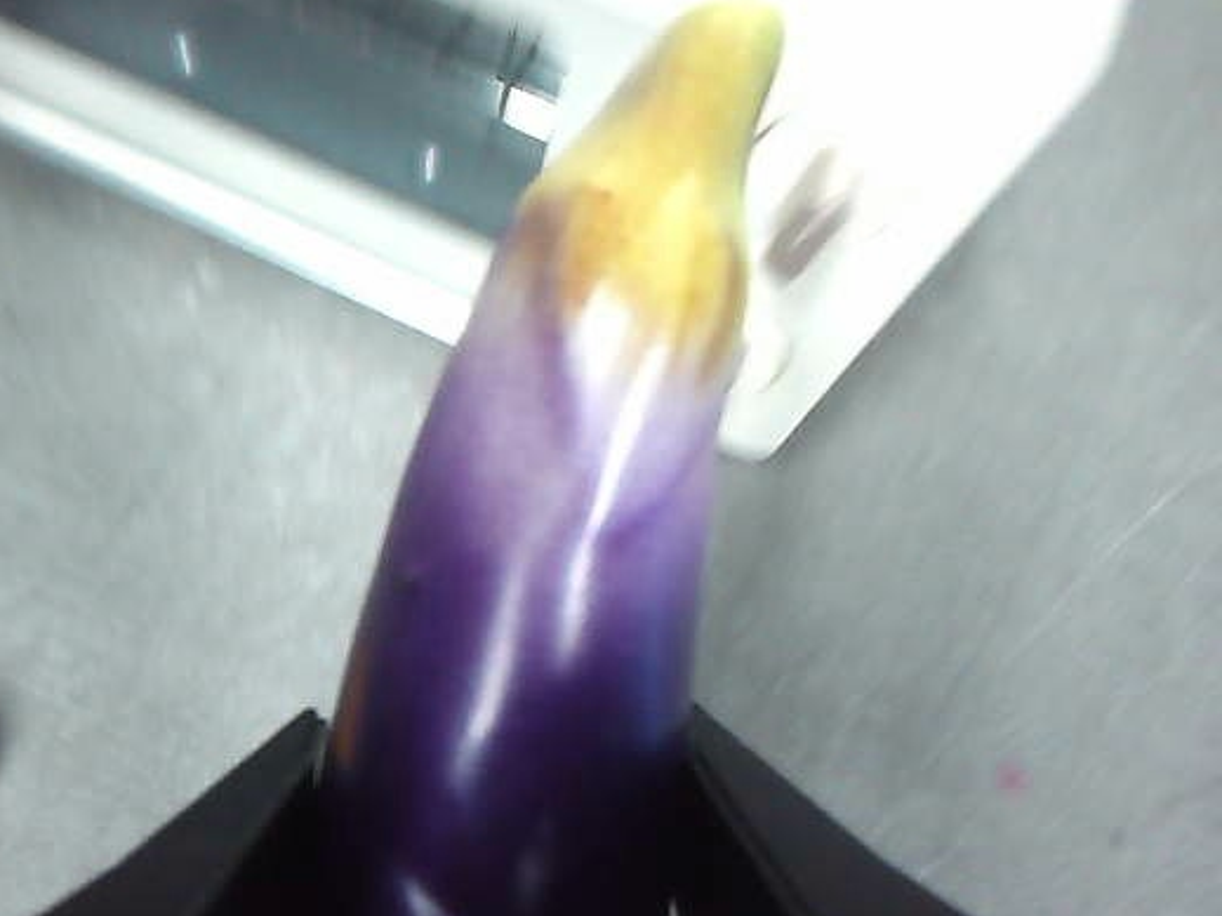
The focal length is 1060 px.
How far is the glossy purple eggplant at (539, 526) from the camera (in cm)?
9.5
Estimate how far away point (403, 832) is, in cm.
8.8
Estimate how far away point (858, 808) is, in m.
0.339
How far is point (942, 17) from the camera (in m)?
0.193
